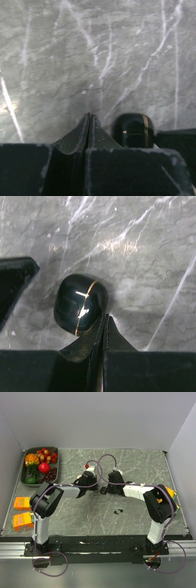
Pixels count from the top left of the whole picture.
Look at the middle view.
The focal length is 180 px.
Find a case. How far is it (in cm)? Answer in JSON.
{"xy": [80, 303], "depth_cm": 14.3}
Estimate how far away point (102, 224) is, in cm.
14.9
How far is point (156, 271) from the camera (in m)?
0.145
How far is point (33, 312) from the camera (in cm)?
19.2
